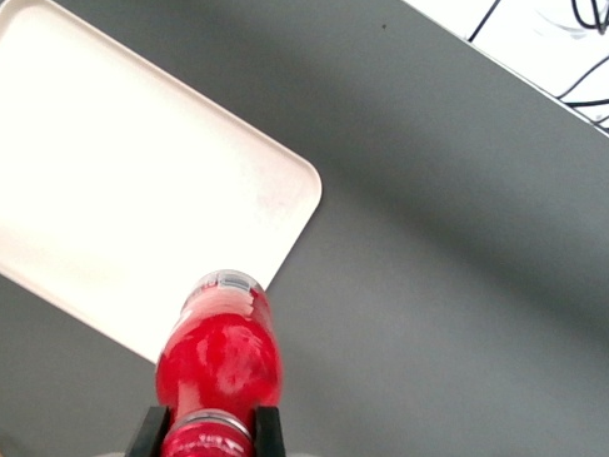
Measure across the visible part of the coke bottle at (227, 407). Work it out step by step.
True size ≈ 3.5 cm
Opposite edges: (166, 407), (275, 408)
Apparent size = √((275 − 166)² + (408 − 407)²) = 109 px
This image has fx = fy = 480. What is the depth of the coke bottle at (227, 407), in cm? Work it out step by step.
Depth = focal length × true size / apparent size = 480 × 3.5 / 109 = 15.4 cm
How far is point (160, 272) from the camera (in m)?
0.523
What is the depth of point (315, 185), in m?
0.521
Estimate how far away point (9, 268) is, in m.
0.515
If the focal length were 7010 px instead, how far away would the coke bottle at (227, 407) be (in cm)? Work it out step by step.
Depth = focal length × true size / apparent size = 7010 × 3.5 / 109 = 225.1 cm
